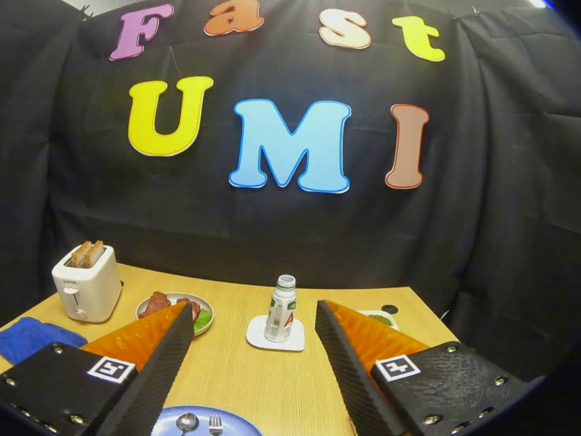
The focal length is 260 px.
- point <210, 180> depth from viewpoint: 74.2 cm
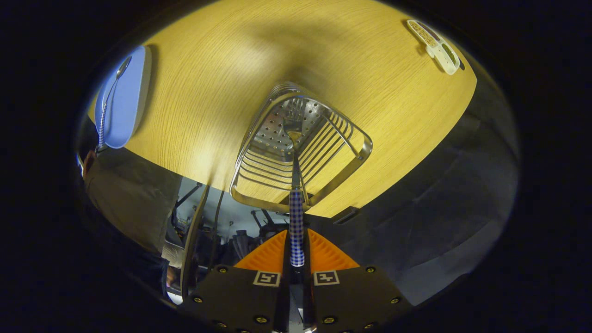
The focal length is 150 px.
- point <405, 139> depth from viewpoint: 22.6 cm
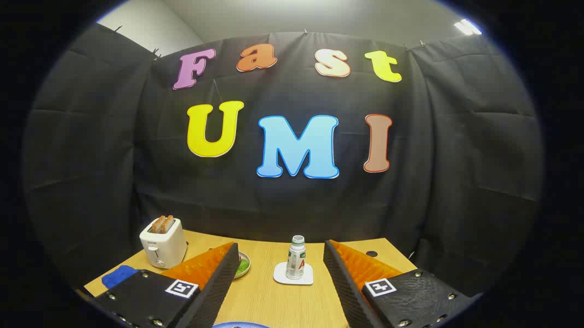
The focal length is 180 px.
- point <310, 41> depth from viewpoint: 77.6 cm
